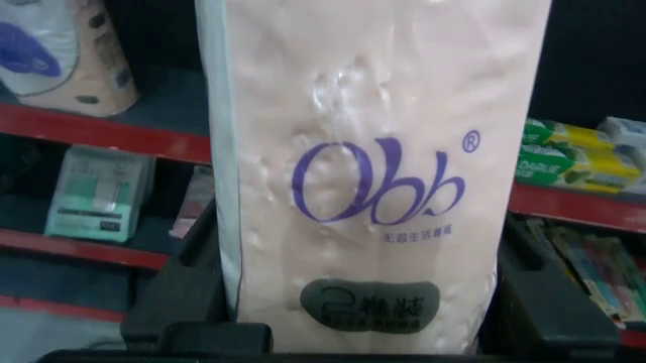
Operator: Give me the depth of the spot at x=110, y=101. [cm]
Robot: about 43.4 cm
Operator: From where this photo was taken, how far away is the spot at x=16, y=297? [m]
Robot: about 1.021 m
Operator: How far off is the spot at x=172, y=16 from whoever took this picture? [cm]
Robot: about 48.3 cm
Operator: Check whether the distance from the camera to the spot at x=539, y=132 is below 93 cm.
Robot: yes
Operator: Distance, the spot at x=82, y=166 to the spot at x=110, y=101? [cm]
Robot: about 44.4 cm
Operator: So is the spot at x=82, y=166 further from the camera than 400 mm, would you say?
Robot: yes
